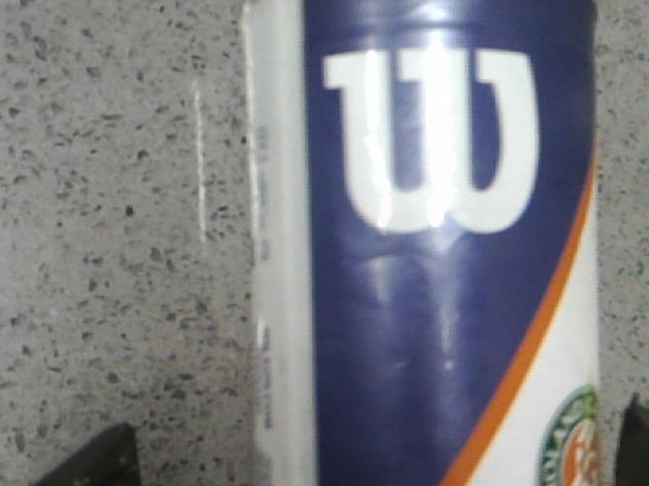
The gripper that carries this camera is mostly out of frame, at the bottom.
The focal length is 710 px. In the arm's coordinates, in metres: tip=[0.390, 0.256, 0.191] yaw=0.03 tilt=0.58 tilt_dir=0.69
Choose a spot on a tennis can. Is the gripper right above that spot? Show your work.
Tennis can: at (420, 79)
Spot straight below the gripper: (384, 469)
Error right in the picture: about -0.009 m (measured parallel to the ground, though from here the point appears right of the landing spot)
Error up in the picture: about 0.055 m
Picture right, in the arm's axes = (cos(yaw), sin(yaw)) = (cos(0.03), sin(0.03)) = (1.000, 0.030)
Picture up, in the arm's axes = (-sin(yaw), cos(yaw)) = (-0.030, 1.000)
Move = error right * picture right + error up * picture up = -0.009 * (1.000, 0.030) + 0.055 * (-0.030, 1.000) = (-0.011, 0.055) m
Goal = tip + move = (0.390, 0.256) + (-0.011, 0.055) = (0.379, 0.311) m
Length of the move = sqrt((-0.011)^2 + 0.055^2) = 0.056 m
Lined up (within 0.02 m)? 0.056 >= 0.02, so no
